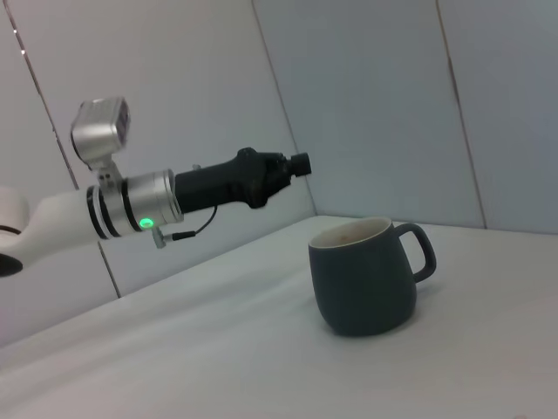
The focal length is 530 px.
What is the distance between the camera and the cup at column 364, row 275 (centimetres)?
In this image, the depth of the cup at column 364, row 275 is roughly 46 cm.

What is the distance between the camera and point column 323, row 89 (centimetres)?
In this image, the depth of point column 323, row 89 is roughly 83 cm.

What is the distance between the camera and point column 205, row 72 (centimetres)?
In this image, the depth of point column 205, row 72 is roughly 87 cm.

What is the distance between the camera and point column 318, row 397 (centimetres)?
In this image, the depth of point column 318, row 397 is roughly 40 cm.

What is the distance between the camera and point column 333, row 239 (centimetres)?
In this image, the depth of point column 333, row 239 is roughly 53 cm.

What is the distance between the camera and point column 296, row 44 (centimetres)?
In this image, the depth of point column 296, row 44 is roughly 84 cm.

